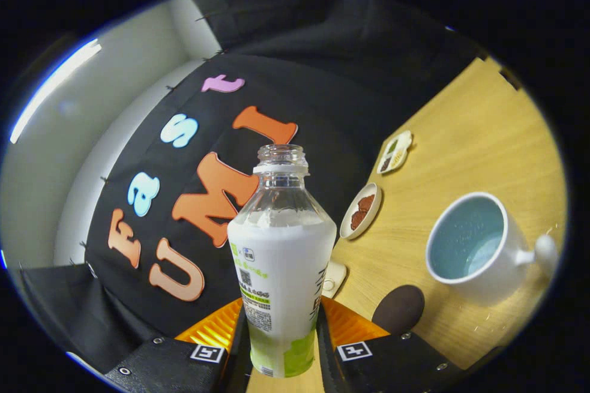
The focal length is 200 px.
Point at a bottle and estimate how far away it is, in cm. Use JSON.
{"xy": [283, 228], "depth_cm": 8.2}
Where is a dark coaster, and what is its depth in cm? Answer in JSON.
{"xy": [398, 313], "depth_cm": 18.7}
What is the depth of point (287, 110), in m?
0.767
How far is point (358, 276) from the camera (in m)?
0.378
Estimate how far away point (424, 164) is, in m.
0.359
